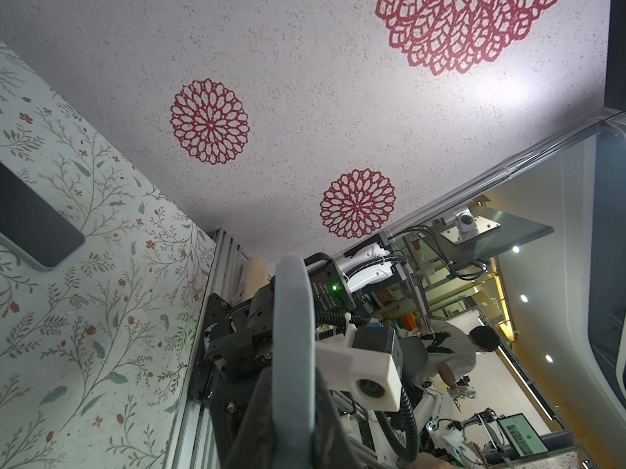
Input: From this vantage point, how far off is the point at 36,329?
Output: 269 millimetres
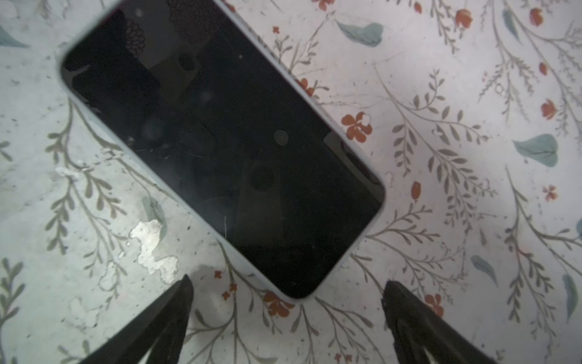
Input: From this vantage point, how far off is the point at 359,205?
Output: 102 millimetres
